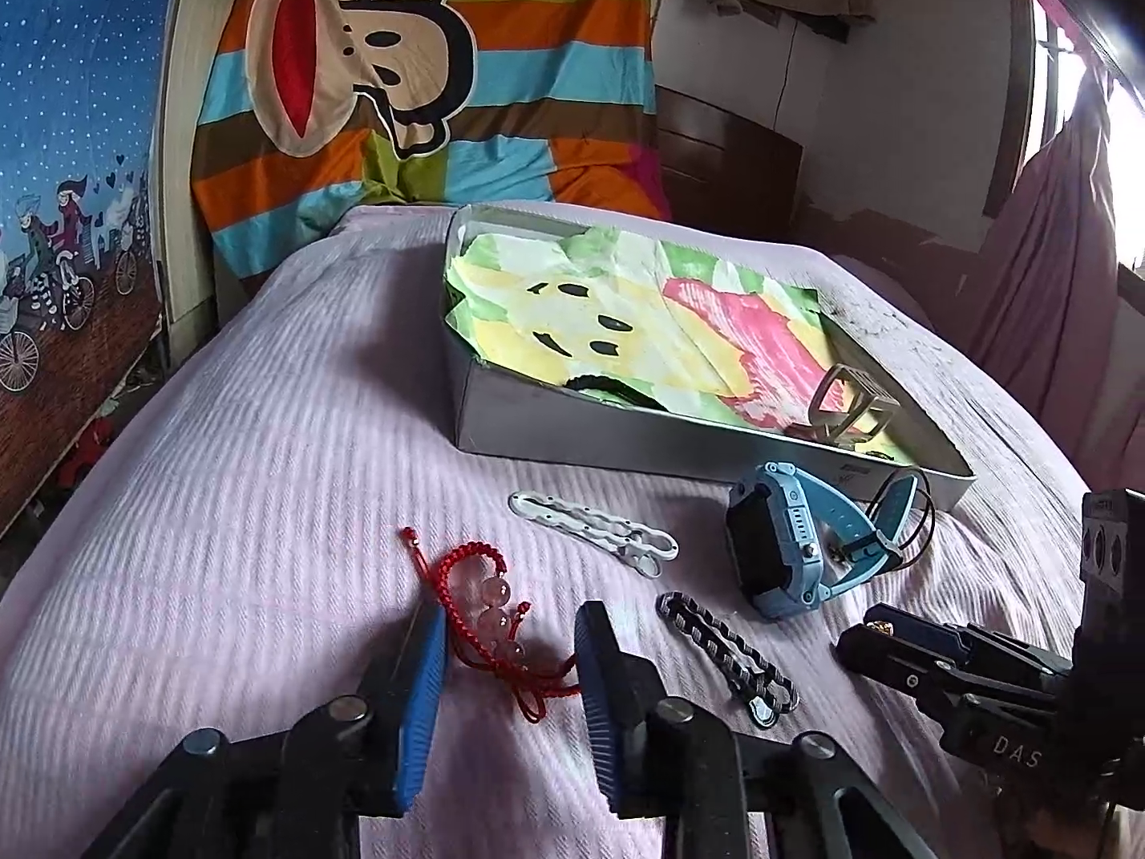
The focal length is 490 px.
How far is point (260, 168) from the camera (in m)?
0.89
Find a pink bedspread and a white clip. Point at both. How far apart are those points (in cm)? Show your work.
Pink bedspread: at (220, 573), depth ≈ 10.3 cm
White clip: at (639, 544), depth ≈ 15.4 cm
Offset across the image ≈ 11.1 cm
Depth offset = 15.4 - 10.3 = 5.1 cm
Distance = √(offset across the image² + depth offset²) = √(11.1² + 5.1²) = 12.2 cm
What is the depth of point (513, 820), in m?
0.08
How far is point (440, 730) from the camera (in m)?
0.10
